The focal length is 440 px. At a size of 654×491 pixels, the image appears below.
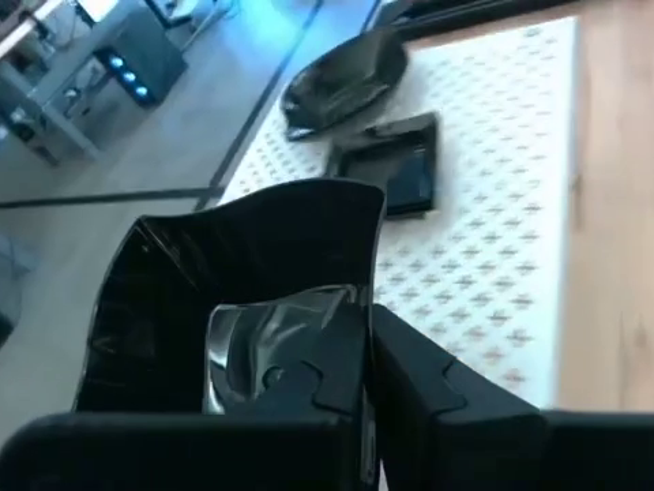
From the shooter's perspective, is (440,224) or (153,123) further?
(153,123)

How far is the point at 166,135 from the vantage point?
288.6 centimetres

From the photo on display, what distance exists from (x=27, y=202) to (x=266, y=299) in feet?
12.45

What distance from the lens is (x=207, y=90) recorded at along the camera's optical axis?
3044 mm

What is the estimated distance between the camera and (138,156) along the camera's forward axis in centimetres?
289.0

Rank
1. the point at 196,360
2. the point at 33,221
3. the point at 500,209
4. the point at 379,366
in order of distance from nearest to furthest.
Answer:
the point at 379,366 < the point at 196,360 < the point at 500,209 < the point at 33,221

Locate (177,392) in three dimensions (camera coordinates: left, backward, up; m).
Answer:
(0.046, -0.135, -0.045)

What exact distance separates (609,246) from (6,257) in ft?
10.11

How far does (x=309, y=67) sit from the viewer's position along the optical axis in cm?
31.3

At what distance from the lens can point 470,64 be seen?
0.927ft

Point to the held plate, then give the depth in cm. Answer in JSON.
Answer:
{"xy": [233, 293], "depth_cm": 14.3}

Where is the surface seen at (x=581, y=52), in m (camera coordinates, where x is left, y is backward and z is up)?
(-0.257, -0.445, 0.195)

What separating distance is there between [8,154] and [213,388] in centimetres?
484.8

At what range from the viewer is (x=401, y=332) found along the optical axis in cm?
8.8

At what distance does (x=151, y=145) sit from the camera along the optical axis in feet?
9.52

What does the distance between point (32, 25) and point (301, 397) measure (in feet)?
12.29

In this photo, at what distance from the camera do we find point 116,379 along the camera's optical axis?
0.13 m
